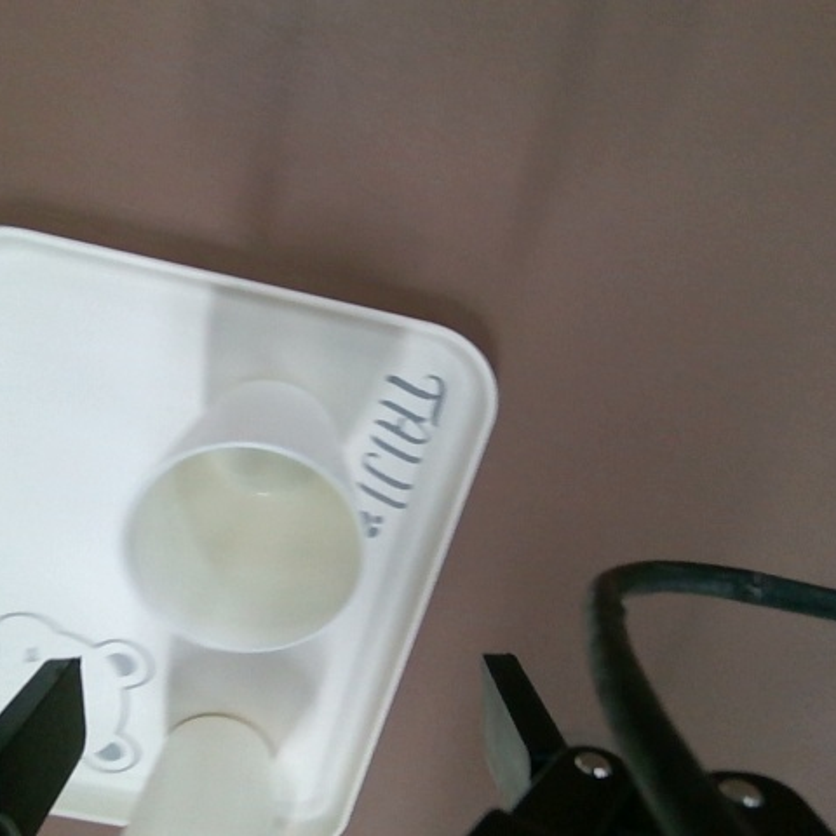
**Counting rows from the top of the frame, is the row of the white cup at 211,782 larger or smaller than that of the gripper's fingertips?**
larger

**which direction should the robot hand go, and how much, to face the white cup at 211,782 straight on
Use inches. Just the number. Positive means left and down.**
[1.7, 5.1]

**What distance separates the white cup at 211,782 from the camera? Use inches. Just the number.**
12.6

